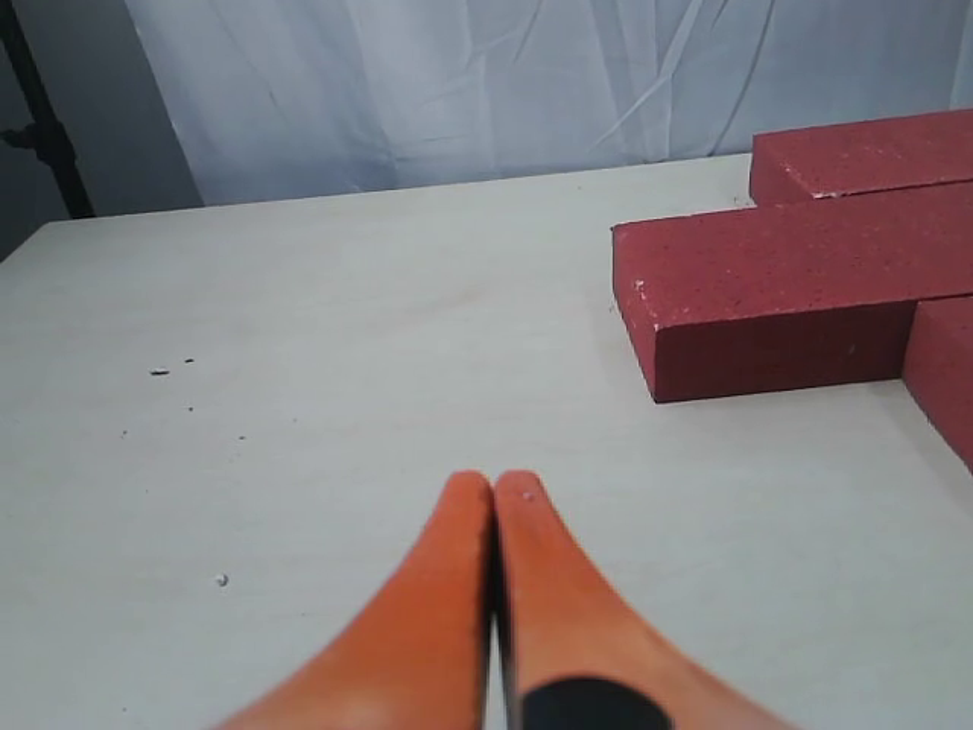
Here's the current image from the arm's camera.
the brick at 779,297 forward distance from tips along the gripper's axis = 26.1 cm
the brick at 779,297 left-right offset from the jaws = 14.7 cm right
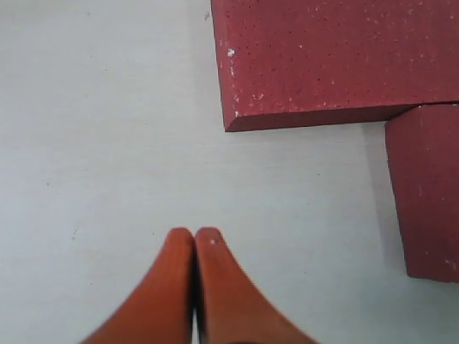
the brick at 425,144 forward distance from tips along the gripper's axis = 16.9 cm
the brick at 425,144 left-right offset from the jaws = 15.8 cm right
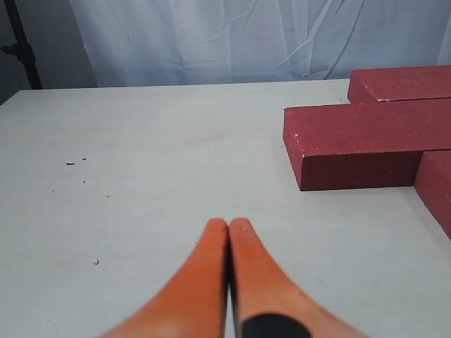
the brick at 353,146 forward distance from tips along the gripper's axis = 25.9 cm
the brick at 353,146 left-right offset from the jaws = 13.9 cm right
